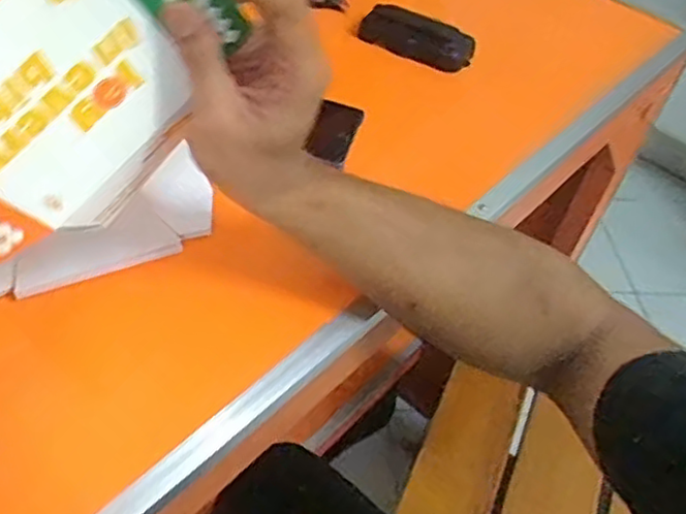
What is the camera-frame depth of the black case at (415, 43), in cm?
66.6
